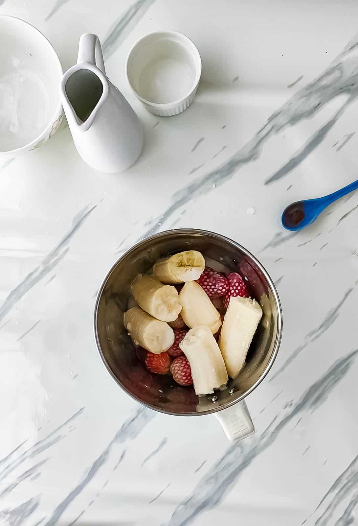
[INFO] the sliced banana piece seen at (238, 332) longest dimension: 76 millimeters.
[INFO] the sliced banana piece seen at (238, 332) grip opening: 30 millimeters.
[INFO] true width of the white ramekin seen at (164, 72): 79 millimeters.
[INFO] the white ramekin seen at (164, 72) range from camera: 723 millimeters.
